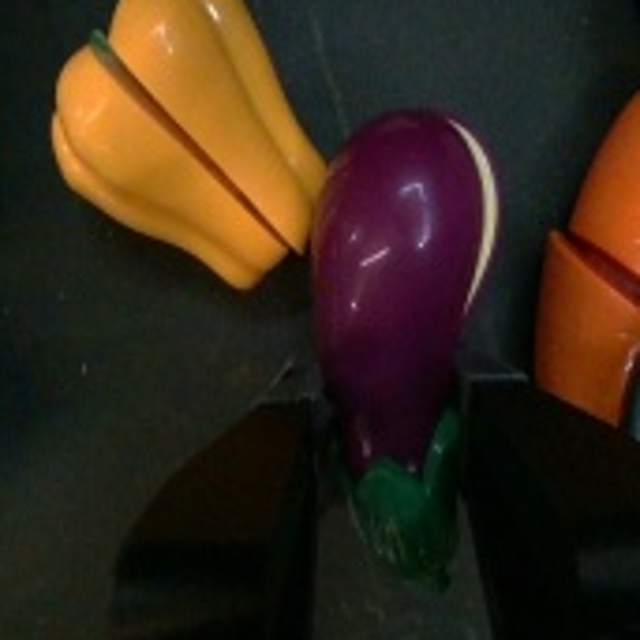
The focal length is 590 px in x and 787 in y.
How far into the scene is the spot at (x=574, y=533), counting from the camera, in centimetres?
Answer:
7.2
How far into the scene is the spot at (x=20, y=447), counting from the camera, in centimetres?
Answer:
18.4
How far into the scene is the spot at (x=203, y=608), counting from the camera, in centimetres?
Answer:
7.2
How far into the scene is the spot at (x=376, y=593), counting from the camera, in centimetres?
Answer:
18.0
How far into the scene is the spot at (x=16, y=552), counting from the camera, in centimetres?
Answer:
18.4
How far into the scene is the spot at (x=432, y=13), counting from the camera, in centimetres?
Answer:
18.7
